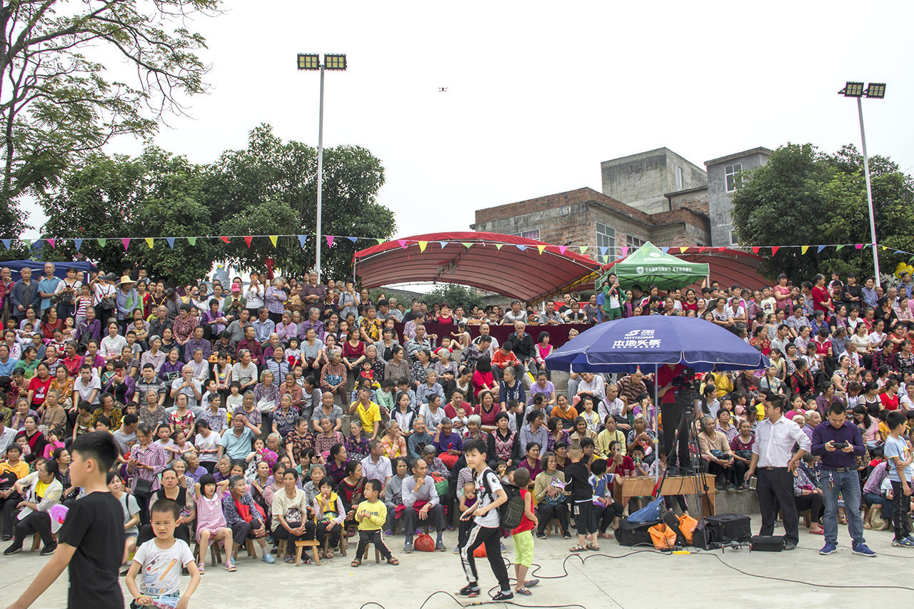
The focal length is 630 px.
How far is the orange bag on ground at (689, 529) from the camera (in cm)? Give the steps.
Edges: (687, 514), (687, 543)
Physical size ≈ 36.2 cm
Apparent size = 543 - 514 = 29 px
Depth = focal length · physical size / apparent size = 630 · 36.2 / 29 = 786.4 cm
